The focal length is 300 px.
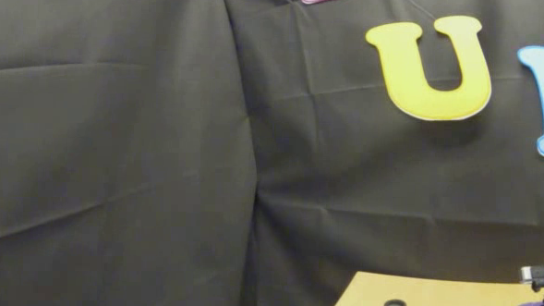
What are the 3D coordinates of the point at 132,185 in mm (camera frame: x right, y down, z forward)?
(-382, 94, 742)

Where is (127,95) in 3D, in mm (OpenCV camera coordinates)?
(-402, -201, 764)

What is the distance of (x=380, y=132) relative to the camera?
89.0 centimetres

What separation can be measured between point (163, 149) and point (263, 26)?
732 mm

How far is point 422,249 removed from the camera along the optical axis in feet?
2.58

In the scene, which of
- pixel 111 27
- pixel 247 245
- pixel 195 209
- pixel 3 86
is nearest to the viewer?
pixel 3 86

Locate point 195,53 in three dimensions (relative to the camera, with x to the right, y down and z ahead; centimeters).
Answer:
(-26.5, -43.0, 102.0)

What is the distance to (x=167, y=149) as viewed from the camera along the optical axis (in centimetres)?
86.3

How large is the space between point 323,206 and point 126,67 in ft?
2.71

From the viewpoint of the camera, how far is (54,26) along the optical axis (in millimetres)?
576

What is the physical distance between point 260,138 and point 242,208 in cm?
32.5

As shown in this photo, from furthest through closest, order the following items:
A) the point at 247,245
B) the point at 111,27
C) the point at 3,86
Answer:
the point at 247,245 > the point at 111,27 > the point at 3,86

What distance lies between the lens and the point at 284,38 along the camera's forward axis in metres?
1.09

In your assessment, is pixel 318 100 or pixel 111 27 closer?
pixel 111 27

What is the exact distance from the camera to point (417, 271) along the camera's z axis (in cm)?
79.2

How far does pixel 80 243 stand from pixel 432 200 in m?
0.98

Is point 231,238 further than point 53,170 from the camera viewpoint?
Yes

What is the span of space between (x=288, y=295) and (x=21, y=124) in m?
1.18

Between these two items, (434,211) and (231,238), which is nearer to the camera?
(434,211)

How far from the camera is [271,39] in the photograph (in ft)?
3.71

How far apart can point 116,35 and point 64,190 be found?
548mm

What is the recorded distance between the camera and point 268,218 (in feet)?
3.82

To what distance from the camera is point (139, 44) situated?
0.81 meters
